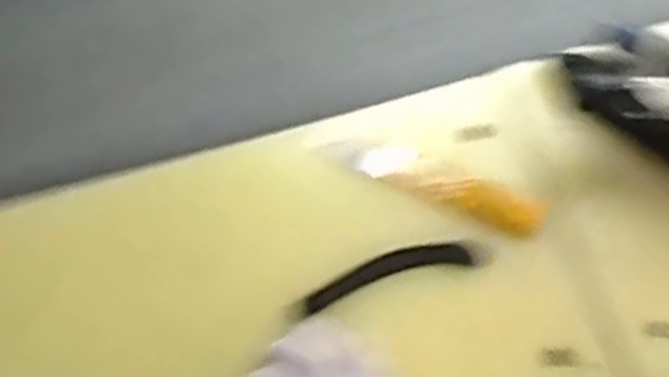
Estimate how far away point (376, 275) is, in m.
0.611
